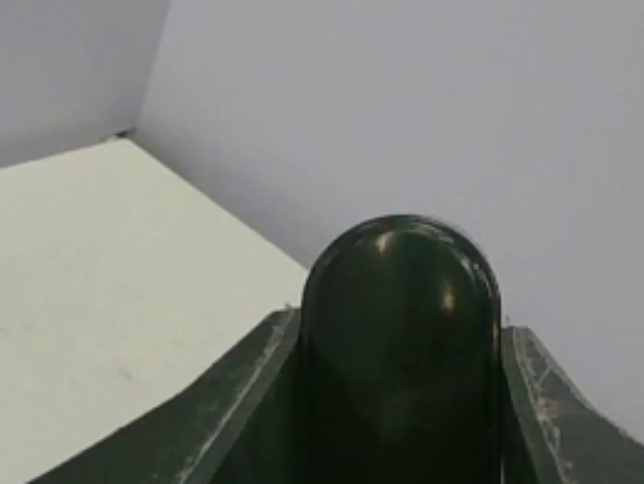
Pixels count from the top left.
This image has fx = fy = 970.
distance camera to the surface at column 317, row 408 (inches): 5.2
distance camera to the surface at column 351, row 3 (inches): 33.2
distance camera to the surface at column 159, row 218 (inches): 35.1
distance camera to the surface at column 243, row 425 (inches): 4.1
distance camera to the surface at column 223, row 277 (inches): 33.3
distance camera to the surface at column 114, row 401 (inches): 27.1
